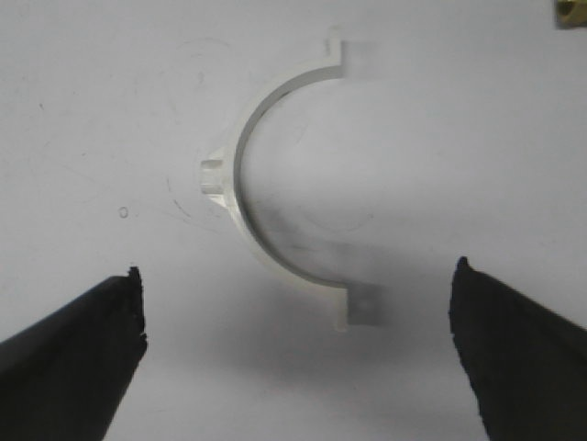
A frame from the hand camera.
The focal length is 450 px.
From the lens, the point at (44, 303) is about 0.24 metres away.
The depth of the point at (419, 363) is 0.23 metres.
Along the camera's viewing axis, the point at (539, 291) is 0.24 metres out.
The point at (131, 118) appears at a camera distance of 0.25 metres.
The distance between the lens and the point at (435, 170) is 0.24 metres.
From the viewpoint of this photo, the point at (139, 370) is 0.24 metres away.
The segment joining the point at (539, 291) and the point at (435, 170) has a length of 0.08 metres.
